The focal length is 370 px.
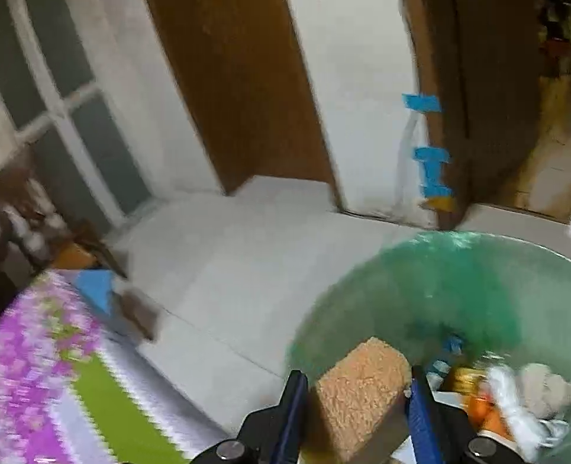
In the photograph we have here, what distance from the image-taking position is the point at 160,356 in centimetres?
132.6

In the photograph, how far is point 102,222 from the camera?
2.327 m

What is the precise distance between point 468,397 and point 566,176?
172.0cm

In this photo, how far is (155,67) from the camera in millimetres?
1884

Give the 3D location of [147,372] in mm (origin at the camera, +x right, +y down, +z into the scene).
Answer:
(-117, 107, 266)

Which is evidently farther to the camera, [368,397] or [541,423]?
[541,423]

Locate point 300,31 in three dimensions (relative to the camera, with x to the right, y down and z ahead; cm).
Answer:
(1.8, -74.5, 120.3)

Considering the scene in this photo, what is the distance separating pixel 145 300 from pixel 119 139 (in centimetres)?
123.1

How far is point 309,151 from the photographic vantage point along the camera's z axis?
6.119 ft

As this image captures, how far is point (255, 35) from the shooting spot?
5.142ft

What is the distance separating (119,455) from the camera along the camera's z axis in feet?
0.656

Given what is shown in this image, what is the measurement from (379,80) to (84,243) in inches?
64.33

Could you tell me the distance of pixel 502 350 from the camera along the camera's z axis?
0.946ft

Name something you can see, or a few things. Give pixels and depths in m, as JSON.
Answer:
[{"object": "green bag", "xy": [478, 268], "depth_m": 0.270}, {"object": "orange scrap", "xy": [490, 417], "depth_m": 0.231}, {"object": "floral tablecloth", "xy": [57, 376], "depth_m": 0.296}, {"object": "tan sponge block", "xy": [360, 417], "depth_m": 0.099}]

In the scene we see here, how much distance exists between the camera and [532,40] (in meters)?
1.378

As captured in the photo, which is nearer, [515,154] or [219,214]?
[515,154]

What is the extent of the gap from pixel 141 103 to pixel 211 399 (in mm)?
1980

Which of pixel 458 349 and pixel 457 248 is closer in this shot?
pixel 457 248
